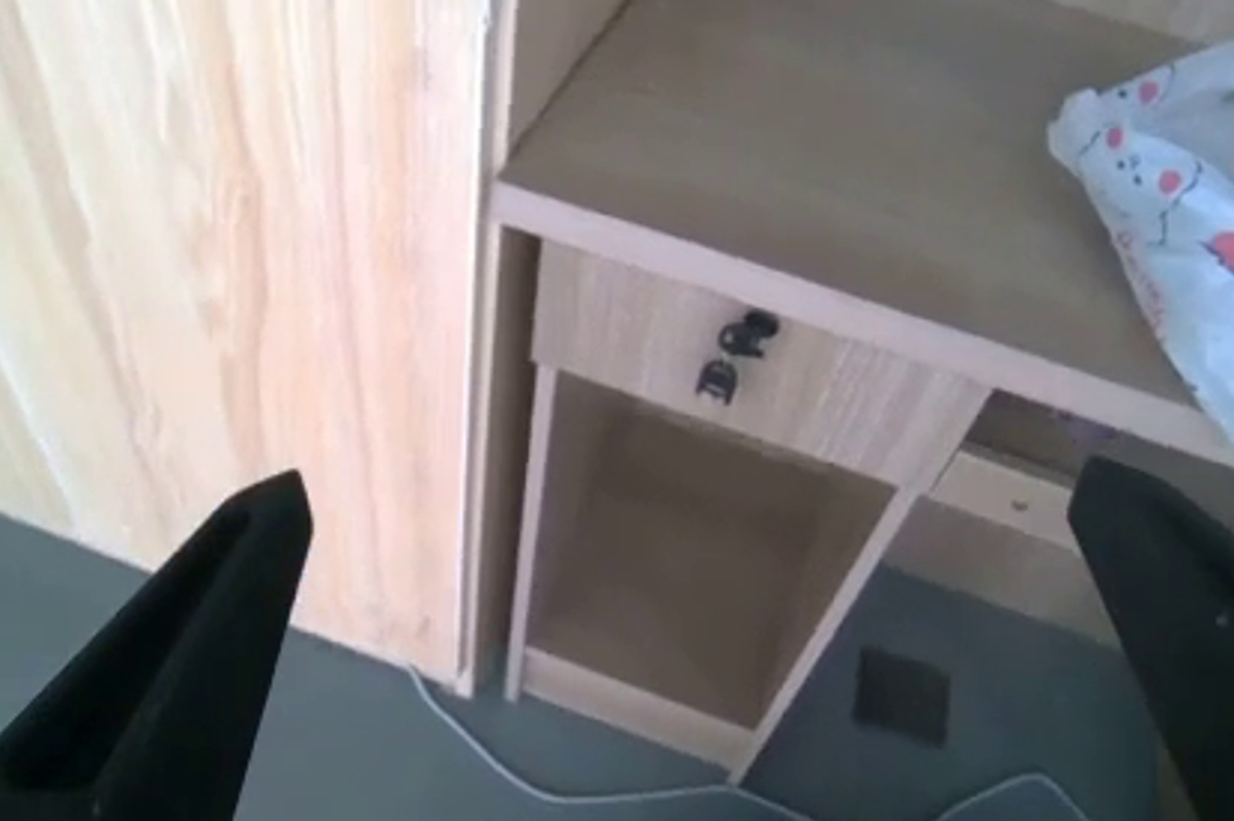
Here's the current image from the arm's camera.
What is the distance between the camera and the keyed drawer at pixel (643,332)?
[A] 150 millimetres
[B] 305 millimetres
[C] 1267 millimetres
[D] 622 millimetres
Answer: D
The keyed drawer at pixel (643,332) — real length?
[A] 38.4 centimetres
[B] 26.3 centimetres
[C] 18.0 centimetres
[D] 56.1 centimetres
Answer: B
